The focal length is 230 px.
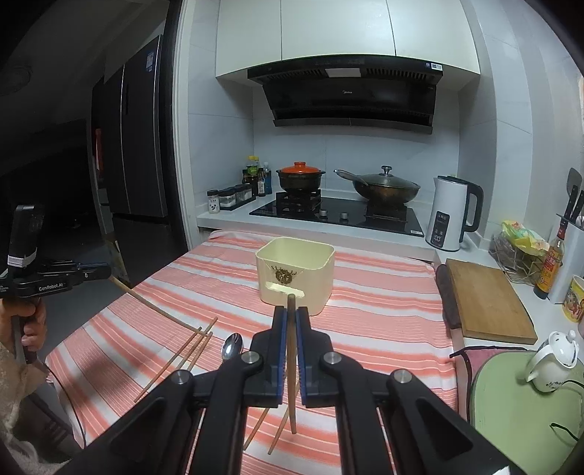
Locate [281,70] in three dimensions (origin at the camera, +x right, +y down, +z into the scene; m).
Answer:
(-0.045, -0.765, 0.838)

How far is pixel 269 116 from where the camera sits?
130.6cm

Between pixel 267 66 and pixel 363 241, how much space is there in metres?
0.896

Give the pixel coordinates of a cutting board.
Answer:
[487, 299]

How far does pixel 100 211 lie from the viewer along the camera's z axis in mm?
2072

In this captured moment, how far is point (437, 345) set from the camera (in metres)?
0.364

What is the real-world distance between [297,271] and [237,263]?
1.047 ft

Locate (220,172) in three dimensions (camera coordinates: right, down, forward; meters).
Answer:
(-0.385, -0.355, 1.148)

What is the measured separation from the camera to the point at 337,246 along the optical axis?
0.788m

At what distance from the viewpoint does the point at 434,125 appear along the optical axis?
0.962 metres

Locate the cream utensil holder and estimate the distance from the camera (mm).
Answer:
(295, 273), 464 mm

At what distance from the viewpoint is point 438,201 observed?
0.647 meters

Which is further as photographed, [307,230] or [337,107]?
[337,107]

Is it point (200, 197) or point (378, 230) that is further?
point (200, 197)

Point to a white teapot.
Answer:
[552,360]

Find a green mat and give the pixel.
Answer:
(515, 414)

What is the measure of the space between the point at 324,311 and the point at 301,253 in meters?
0.160

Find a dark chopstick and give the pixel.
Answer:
[291, 366]

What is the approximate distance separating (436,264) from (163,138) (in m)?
1.208

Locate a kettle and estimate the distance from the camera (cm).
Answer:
(450, 214), 61.3 cm

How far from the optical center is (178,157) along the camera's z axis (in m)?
0.874

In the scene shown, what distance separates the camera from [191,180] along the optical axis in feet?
3.184

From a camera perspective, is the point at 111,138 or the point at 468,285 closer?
the point at 468,285
